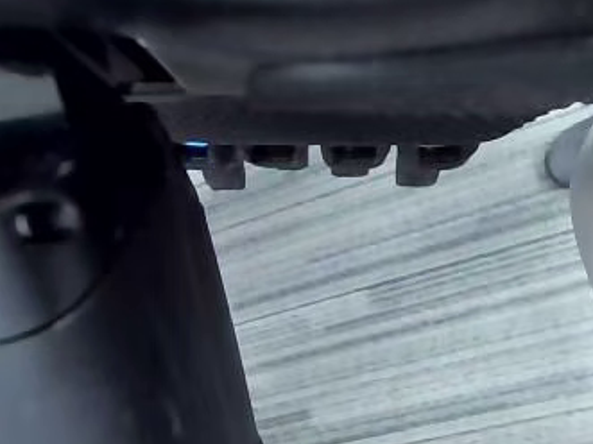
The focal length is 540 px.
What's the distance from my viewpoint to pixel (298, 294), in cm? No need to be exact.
About 63 cm.
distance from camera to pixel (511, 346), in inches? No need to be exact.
About 22 in.
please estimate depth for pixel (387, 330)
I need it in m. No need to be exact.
About 0.60 m.
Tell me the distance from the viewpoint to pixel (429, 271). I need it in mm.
About 589 mm.
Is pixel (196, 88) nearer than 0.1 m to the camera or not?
Yes.
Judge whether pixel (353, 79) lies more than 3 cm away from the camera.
Yes.
